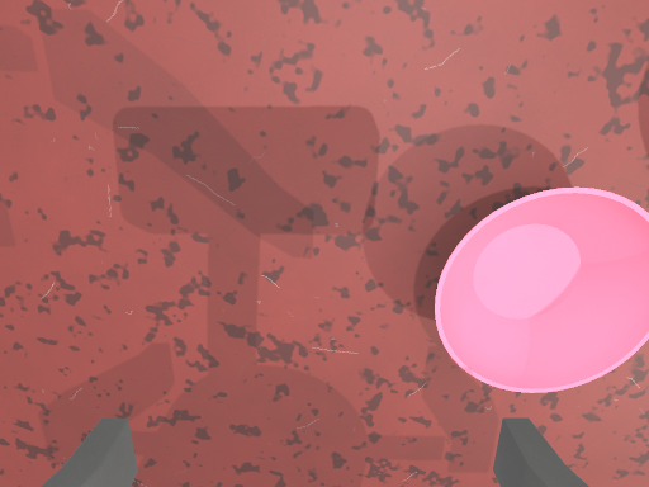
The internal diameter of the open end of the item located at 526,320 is 78 millimeters.
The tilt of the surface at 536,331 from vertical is 46 degrees.
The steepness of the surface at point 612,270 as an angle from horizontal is 46 degrees.
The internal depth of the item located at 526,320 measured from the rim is 22 millimeters.
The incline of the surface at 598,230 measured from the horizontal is 46 degrees.
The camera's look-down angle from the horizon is 68 degrees.
